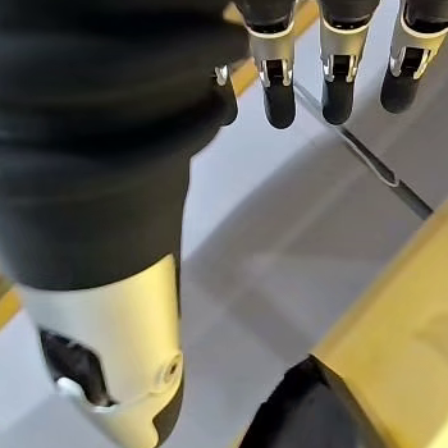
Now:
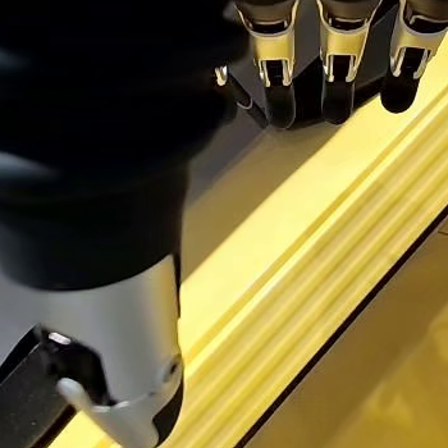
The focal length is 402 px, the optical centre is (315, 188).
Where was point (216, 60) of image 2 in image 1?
on the gripper
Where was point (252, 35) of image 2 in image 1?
on the gripper
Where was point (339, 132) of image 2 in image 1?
out of view
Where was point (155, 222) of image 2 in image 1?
on the gripper
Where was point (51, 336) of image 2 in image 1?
on the gripper
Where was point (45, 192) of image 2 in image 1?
on the gripper
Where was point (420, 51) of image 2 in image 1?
on the gripper
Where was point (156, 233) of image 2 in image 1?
on the gripper
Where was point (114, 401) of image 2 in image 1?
on the gripper
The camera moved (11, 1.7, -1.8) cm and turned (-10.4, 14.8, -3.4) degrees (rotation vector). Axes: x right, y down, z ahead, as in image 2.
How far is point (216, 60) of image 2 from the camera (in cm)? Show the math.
In image 1: it moves with the camera, so can't triangulate
Depth by eye ≈ 5.8 cm
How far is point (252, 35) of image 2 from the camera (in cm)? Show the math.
In image 1: it moves with the camera, so can't triangulate
Depth by eye ≈ 13.8 cm
